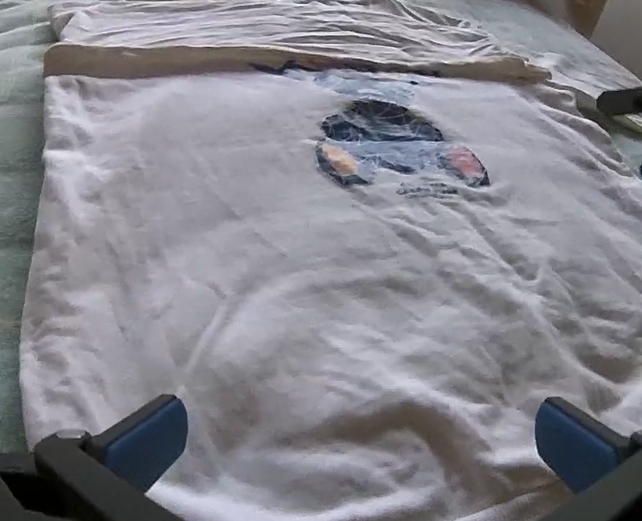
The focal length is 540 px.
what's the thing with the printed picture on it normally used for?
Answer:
wearing on your upper body
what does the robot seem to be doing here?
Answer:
it looks like it's folding a piece of clothing laid out flat.
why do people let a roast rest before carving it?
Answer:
resting lets the juices settle so the meat stays moist when you cut it.
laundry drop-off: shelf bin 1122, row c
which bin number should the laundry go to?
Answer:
it should go to bin 1122.
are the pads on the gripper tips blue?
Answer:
yes, they're blue
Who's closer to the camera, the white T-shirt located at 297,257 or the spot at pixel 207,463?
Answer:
the spot at pixel 207,463
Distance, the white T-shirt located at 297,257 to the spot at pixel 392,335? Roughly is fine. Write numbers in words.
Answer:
five centimetres
